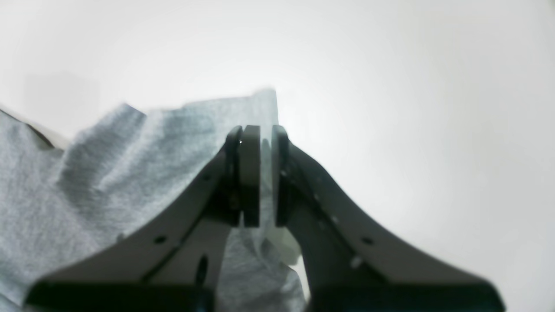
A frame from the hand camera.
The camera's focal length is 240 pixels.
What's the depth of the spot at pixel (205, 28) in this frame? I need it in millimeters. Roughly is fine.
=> 174
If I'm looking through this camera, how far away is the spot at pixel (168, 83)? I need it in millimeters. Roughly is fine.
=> 175
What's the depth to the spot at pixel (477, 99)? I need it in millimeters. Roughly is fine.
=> 190
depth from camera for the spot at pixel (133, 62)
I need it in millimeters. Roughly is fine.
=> 172
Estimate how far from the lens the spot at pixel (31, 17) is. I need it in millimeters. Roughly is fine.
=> 164
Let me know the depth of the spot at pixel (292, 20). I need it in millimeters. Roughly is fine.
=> 178
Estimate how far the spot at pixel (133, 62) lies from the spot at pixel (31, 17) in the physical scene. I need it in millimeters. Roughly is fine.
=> 75
